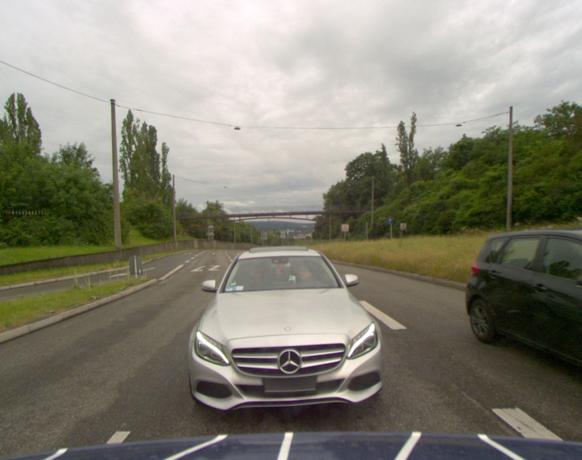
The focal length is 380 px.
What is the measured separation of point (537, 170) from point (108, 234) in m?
39.3

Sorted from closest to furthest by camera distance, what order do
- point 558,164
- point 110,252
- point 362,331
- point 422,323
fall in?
point 362,331
point 422,323
point 110,252
point 558,164

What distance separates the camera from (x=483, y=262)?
5.47 metres

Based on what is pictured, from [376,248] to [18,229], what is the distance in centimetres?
2469

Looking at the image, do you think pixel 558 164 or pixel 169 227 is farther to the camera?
pixel 169 227

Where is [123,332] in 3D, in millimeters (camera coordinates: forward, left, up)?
(7167, 3219, -1979)

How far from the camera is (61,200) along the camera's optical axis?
93.6ft

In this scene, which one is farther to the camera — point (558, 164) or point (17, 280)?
point (558, 164)

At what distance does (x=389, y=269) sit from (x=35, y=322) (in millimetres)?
13356

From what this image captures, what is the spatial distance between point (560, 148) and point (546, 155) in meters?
2.09

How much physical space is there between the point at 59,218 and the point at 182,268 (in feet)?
42.0

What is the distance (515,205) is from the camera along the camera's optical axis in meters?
33.4

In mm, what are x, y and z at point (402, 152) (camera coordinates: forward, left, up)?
(73567, -21560, 14777)

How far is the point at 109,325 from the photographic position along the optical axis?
7.95 meters

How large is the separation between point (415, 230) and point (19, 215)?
4471cm

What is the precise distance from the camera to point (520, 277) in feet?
14.8

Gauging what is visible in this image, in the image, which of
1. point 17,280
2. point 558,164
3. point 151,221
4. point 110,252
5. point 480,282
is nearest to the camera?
point 480,282

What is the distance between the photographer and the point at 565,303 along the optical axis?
3607mm

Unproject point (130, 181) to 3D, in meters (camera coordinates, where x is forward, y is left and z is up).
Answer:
(67.66, 28.59, 8.50)

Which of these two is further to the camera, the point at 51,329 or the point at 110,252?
the point at 110,252

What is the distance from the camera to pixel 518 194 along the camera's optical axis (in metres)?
34.1

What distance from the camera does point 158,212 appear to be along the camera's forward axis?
49569 mm

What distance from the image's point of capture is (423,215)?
50.1 m
